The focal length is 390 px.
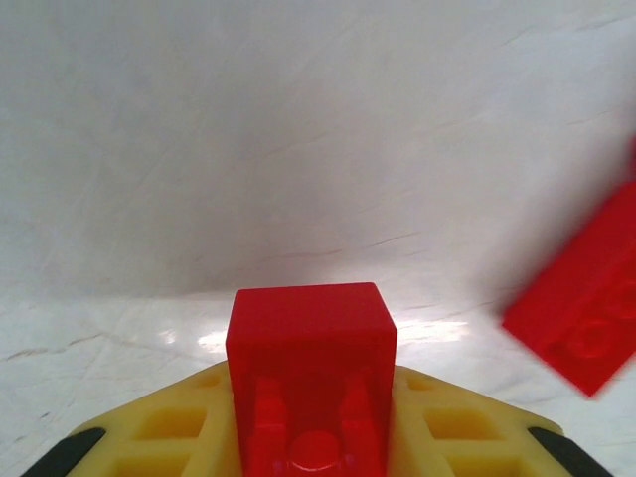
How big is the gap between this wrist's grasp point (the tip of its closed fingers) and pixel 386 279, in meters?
0.05

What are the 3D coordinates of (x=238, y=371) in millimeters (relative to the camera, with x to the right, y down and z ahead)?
(-13, 24, 70)

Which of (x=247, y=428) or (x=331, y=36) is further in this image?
(x=331, y=36)

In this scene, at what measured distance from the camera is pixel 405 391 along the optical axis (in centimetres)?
7.6

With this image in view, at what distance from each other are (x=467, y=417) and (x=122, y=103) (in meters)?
0.11

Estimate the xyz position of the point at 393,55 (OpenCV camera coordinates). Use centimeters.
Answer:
(2.2, -5.1, 10.7)

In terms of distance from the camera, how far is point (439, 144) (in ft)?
0.38

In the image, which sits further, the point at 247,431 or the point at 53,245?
the point at 53,245

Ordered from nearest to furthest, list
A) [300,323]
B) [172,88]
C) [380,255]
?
[300,323], [172,88], [380,255]

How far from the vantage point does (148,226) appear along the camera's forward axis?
0.11 meters

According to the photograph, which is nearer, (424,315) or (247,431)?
(247,431)

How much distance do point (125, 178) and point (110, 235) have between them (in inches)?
0.66

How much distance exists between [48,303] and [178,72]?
75 millimetres

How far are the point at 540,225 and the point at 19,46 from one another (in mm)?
156

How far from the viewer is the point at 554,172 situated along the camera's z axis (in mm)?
124

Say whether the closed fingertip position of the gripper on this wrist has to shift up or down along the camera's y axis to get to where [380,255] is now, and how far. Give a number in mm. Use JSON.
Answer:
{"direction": "up", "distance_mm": 30}

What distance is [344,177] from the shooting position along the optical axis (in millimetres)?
114

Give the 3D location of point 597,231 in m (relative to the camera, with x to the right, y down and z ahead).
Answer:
(0.091, -0.003, 0.123)

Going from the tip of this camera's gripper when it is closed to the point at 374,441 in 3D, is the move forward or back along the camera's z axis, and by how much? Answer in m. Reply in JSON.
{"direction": "back", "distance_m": 0.018}

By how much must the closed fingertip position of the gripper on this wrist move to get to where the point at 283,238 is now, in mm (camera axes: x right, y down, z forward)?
(-9, -36, 24)

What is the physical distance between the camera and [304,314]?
0.251 feet

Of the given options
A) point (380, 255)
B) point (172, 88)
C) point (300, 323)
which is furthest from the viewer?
point (380, 255)

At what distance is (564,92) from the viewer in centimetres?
11.7

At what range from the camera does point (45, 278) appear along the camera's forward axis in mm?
109

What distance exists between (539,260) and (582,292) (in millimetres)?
19

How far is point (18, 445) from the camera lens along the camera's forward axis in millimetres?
122

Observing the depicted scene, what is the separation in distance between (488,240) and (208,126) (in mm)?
94
